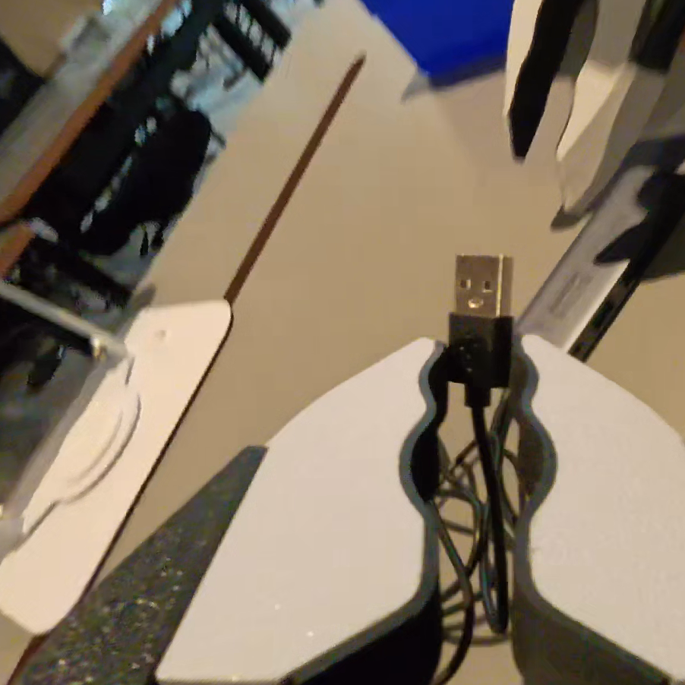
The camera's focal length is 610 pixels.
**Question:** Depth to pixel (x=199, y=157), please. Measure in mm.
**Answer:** 2277 mm

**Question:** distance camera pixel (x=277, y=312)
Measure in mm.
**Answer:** 411 mm

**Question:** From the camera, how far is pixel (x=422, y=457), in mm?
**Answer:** 97 mm

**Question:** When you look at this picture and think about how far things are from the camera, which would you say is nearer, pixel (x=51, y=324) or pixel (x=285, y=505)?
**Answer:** pixel (x=285, y=505)

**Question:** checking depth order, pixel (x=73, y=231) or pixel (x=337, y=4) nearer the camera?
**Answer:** pixel (x=337, y=4)

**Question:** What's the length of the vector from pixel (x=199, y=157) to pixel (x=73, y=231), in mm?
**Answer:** 471 mm

